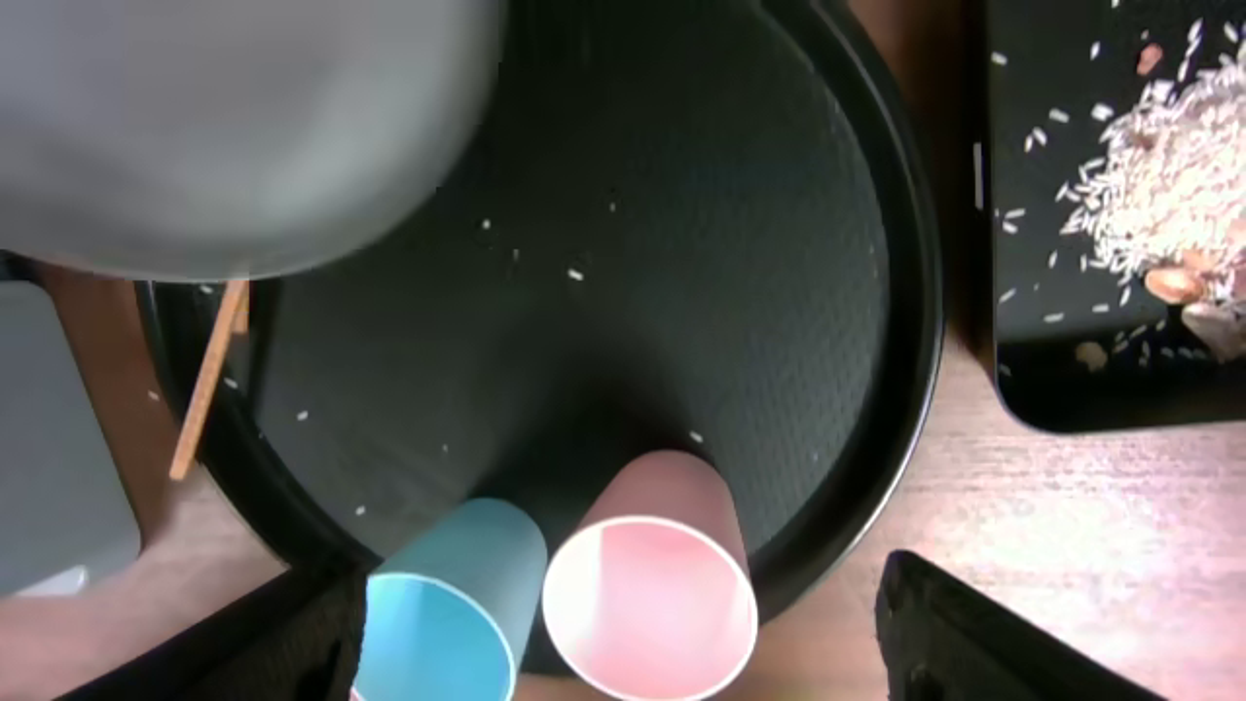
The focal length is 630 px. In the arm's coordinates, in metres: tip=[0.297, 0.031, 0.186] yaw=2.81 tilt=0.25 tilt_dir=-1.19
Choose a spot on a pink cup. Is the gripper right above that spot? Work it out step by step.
Pink cup: pixel (651, 602)
Where the gripper would land: (690, 326)
Error right in the picture ≈ -0.007 m
Error up in the picture ≈ -0.090 m
Picture right, in the arm's axes = (cos(yaw), sin(yaw)) = (cos(2.81), sin(2.81)) = (-0.946, 0.326)
Picture up, in the arm's axes = (-sin(yaw), cos(yaw)) = (-0.326, -0.946)
Move = error right * picture right + error up * picture up = -0.007 * (-0.946, 0.326) + (-0.090) * (-0.326, -0.946) = (0.036, 0.083) m
New position = tip + move = (0.297, 0.031) + (0.036, 0.083) = (0.333, 0.114) m
Distance to move = sqrt(0.036^2 + 0.083^2) = 0.090 m
Lined up (within 0.02 m)? 0.090 >= 0.02, so no
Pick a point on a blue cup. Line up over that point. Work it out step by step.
Blue cup: pixel (456, 587)
Where the gripper would land: (690, 326)
Error right in the picture ≈ -0.079 m
Error up in the picture ≈ -0.085 m
Picture right, in the arm's axes = (cos(yaw), sin(yaw)) = (cos(2.81), sin(2.81)) = (-0.946, 0.326)
Picture up, in the arm's axes = (-sin(yaw), cos(yaw)) = (-0.326, -0.946)
Move = error right * picture right + error up * picture up = -0.079 * (-0.946, 0.326) + (-0.085) * (-0.326, -0.946) = (0.102, 0.055) m
New position = tip + move = (0.297, 0.031) + (0.102, 0.055) = (0.399, 0.086) m
Distance to move = sqrt(0.102^2 + 0.055^2) = 0.116 m
Already lined up (within 0.02 m)? 0.116 >= 0.02, so no
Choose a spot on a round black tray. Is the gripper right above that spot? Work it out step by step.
Round black tray: pixel (651, 289)
Where the gripper would land: (690, 326)
Error right in the picture ≈ -0.017 m
Error up in the picture ≈ 0.015 m
Picture right, in the arm's axes = (cos(yaw), sin(yaw)) = (cos(2.81), sin(2.81)) = (-0.946, 0.326)
Picture up, in the arm's axes = (-sin(yaw), cos(yaw)) = (-0.326, -0.946)
Move = error right * picture right + error up * picture up = -0.017 * (-0.946, 0.326) + 0.015 * (-0.326, -0.946) = (0.011, -0.020) m
New position = tip + move = (0.297, 0.031) + (0.011, -0.020) = (0.308, 0.011) m
Distance to move = sqrt(0.011^2 + (-0.020)^2) = 0.023 m
Lined up (within 0.02 m)? 0.023 >= 0.02, so no
